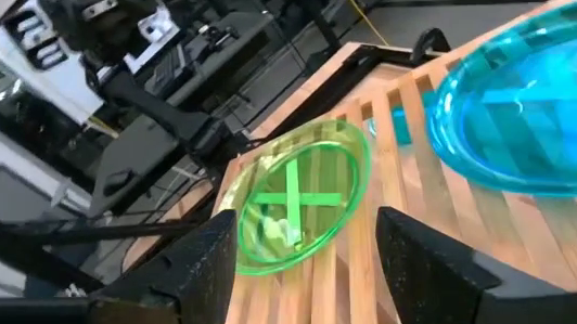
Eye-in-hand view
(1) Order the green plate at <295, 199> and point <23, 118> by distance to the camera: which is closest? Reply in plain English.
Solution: Of the two, the green plate at <295, 199> and point <23, 118>, the one nearest the camera is the green plate at <295, 199>.
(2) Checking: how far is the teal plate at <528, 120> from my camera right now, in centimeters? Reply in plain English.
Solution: The camera sees the teal plate at <528, 120> at a depth of 22.2 cm.
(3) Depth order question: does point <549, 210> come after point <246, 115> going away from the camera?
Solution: Nope
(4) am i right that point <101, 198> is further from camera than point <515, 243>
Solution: Yep
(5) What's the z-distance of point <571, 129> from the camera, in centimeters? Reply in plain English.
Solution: Point <571, 129> sits 20.1 cm from the camera.
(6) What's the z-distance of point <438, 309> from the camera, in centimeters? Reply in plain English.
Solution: Point <438, 309> sits 7.3 cm from the camera.
